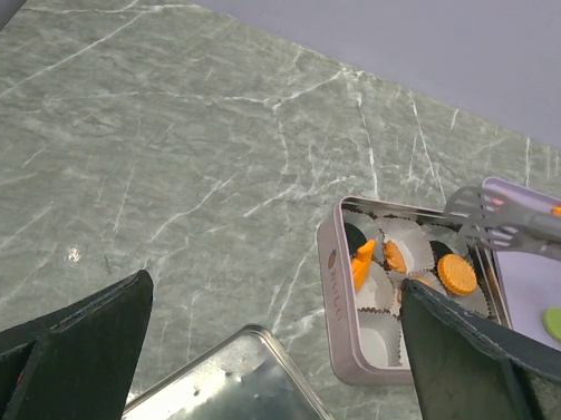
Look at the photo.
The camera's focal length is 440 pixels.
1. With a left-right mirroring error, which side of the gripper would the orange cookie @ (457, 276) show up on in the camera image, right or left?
left
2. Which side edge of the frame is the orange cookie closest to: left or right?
right
